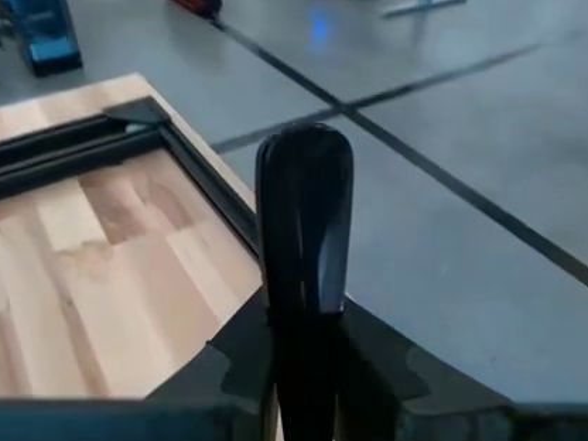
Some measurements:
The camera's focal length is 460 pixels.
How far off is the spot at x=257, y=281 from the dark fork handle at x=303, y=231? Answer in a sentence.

The straight-line distance between the dark fork handle at x=303, y=231 and the spot at x=257, y=281 is 0.29 metres.

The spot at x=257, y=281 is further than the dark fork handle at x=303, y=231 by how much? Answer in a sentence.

The front-to-back separation from the dark fork handle at x=303, y=231 back to the spot at x=257, y=281 is 0.29 metres.

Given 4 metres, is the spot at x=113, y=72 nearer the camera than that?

yes

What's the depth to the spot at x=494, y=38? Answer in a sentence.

In camera coordinates, the spot at x=494, y=38 has a depth of 2.65 metres.

